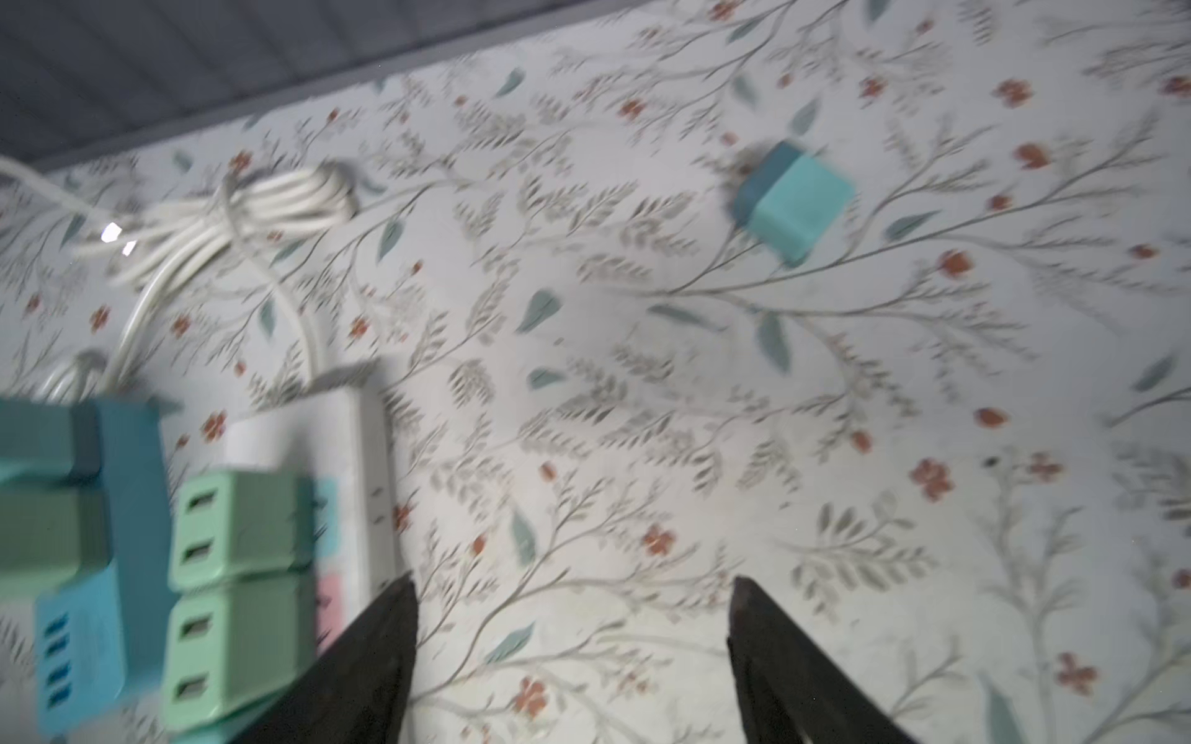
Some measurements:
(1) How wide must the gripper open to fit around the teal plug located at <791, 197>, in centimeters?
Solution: 4.6 centimetres
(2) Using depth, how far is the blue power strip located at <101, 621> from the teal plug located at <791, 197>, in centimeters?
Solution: 40.1 centimetres
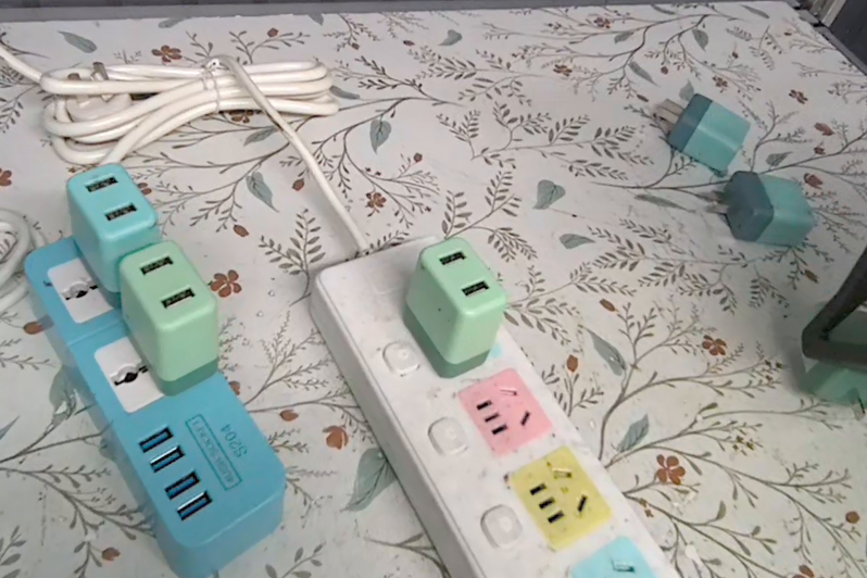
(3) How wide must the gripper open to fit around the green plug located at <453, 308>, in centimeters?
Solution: 4.6 centimetres
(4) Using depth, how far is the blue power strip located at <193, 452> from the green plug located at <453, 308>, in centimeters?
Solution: 11.9 centimetres
